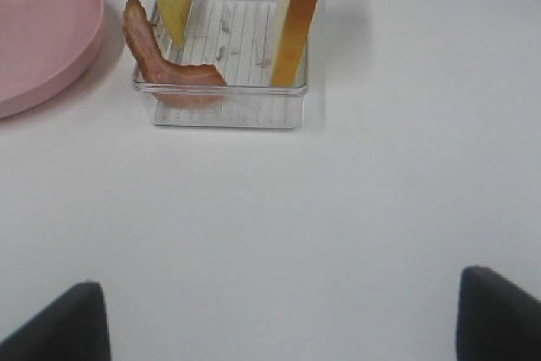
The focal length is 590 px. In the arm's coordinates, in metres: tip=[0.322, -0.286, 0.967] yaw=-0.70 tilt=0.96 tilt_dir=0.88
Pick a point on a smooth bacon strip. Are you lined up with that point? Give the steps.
Smooth bacon strip: at (159, 70)
Where the gripper would land if it went straight down: below the image
Gap right in the image ≈ -0.082 m
Gap up in the image ≈ 0.268 m
Image right, in the arm's axes = (cos(yaw), sin(yaw)) = (cos(-0.70), sin(-0.70)) = (0.765, -0.644)
Image up, in the arm's axes = (-sin(yaw), cos(yaw)) = (0.644, 0.765)
Move = gap right × image right + gap up × image up = -0.082 × (0.765, -0.644) + 0.268 × (0.644, 0.765) = (0.110, 0.258) m
New position = tip + move = (0.322, -0.286) + (0.110, 0.258) = (0.432, -0.028) m
Length of the move = √(0.110² + 0.258²) = 0.280 m
Lined up (within 0.02 m)? 0.280 ≥ 0.02, so no
